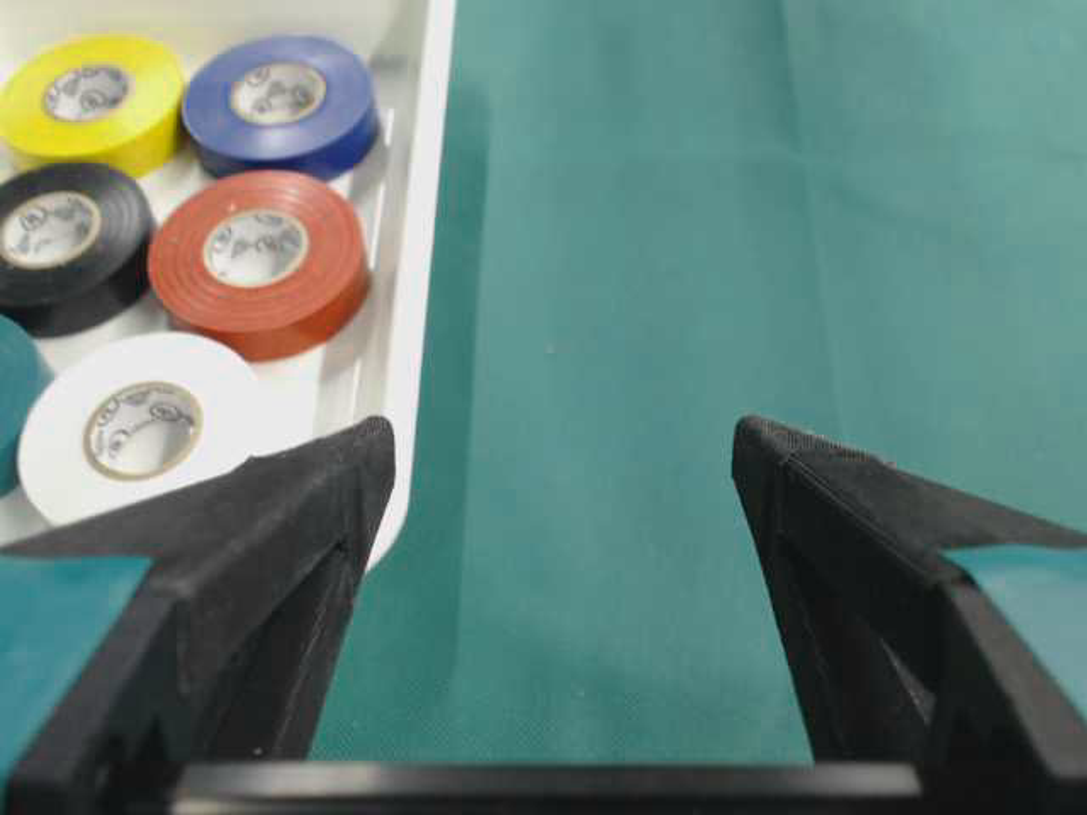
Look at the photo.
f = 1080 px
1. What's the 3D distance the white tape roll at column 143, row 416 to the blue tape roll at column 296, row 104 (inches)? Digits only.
5.7
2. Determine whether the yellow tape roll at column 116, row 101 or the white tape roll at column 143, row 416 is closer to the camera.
white tape roll
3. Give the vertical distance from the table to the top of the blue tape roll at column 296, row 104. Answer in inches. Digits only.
0.9
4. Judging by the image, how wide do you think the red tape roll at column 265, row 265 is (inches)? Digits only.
2.8
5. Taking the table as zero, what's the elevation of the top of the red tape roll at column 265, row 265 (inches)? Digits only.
0.9
